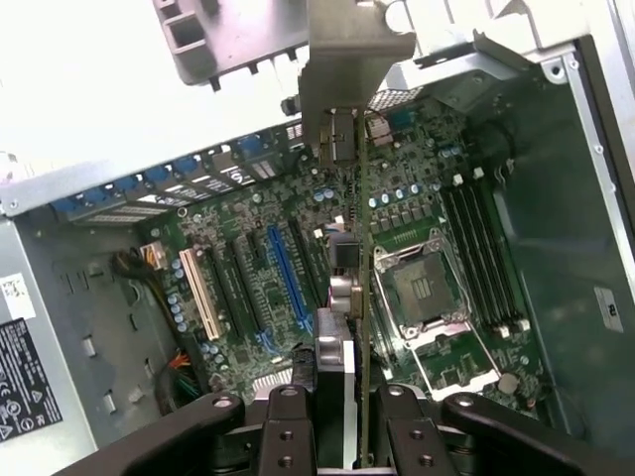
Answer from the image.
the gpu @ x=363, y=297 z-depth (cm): 12.3
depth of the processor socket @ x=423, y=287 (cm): 36.8
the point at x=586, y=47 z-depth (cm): 21.5
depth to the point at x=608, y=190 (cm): 22.1
